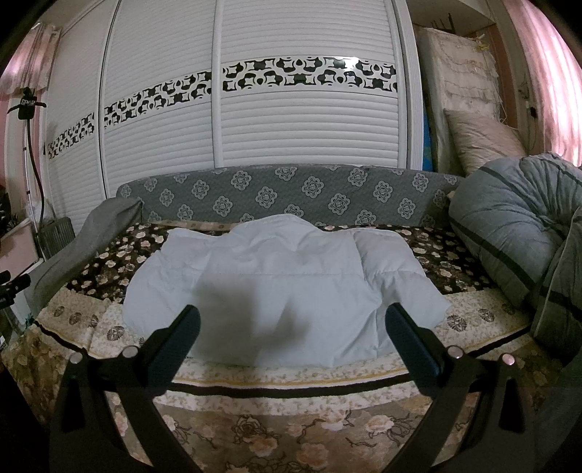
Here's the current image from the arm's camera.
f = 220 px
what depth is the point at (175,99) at The point at (175,99) sits about 906 millimeters away.
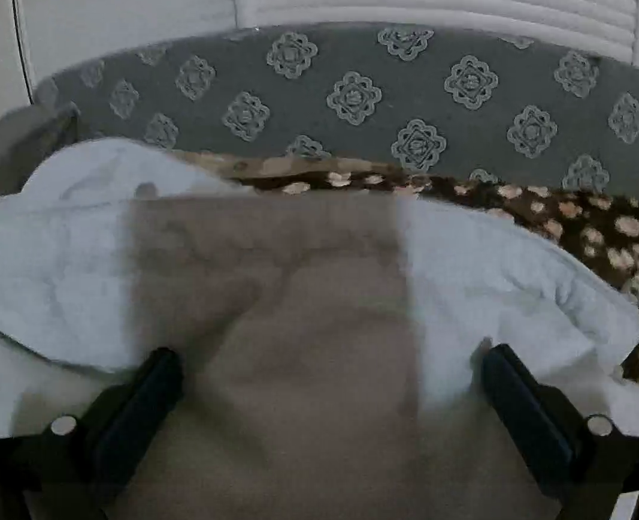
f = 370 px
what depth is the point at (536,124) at The point at (536,124) sits about 464 millimeters away.
